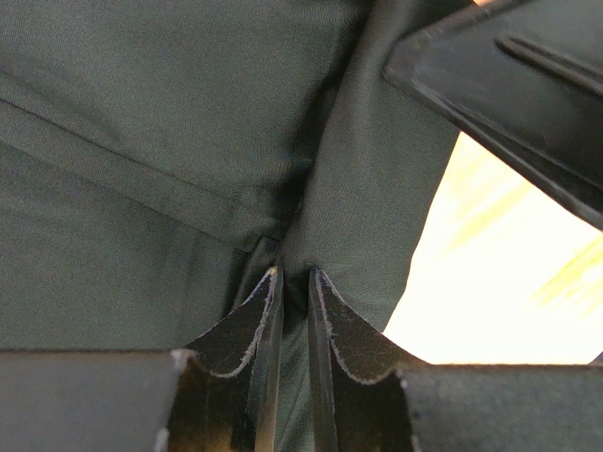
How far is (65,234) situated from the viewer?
0.130 meters

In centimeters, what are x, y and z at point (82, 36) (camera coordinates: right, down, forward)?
(-6.6, -5.7, 12.1)

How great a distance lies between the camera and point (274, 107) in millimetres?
147

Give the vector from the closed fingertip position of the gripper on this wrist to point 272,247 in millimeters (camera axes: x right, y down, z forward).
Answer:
(-9, -12, 3)

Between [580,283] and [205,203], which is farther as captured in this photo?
[580,283]

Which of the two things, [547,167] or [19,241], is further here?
[19,241]

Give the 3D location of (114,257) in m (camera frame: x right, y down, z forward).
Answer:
(-0.063, 0.011, 0.137)

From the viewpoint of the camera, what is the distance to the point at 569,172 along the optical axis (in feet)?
0.337

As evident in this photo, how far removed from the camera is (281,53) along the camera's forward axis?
0.145 m

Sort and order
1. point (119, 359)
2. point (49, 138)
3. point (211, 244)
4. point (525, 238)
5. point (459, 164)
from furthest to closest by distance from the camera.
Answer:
1. point (525, 238)
2. point (459, 164)
3. point (211, 244)
4. point (49, 138)
5. point (119, 359)

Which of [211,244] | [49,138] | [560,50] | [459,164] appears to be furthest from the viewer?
[459,164]

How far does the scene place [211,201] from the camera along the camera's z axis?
0.476ft

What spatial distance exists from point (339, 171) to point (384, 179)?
0.019m

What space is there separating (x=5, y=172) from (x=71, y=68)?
3.8 cm

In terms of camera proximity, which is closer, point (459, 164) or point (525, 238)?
point (459, 164)

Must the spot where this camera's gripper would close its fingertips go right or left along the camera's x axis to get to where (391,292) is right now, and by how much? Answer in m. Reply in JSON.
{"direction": "right", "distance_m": 0.040}

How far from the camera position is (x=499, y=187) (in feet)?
0.641

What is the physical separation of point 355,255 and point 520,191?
104 mm

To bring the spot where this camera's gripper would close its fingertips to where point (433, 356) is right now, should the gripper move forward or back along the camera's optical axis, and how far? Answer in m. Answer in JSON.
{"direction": "forward", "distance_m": 0.048}

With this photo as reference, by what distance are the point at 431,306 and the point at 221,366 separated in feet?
0.476

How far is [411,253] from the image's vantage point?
0.561ft

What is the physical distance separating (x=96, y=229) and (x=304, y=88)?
8.7 cm

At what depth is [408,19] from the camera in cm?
14.5

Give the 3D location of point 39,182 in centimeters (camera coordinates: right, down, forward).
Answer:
(-8.2, -1.4, 12.6)

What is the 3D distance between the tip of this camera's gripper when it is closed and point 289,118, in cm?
6.0

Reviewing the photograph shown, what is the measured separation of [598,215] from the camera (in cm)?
9.1

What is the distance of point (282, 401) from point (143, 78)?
128 mm
